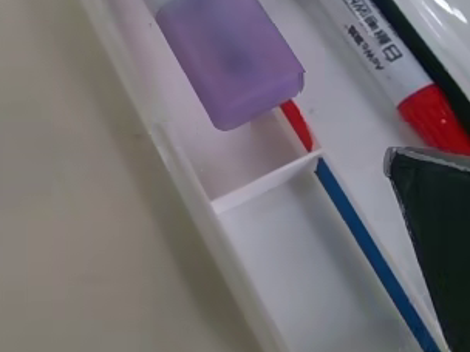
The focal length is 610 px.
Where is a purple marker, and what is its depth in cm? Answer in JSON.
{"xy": [241, 70], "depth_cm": 15.8}
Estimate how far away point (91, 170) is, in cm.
18.9
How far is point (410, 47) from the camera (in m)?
0.192
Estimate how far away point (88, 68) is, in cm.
20.4
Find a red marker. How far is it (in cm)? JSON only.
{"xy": [418, 98], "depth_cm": 18.4}
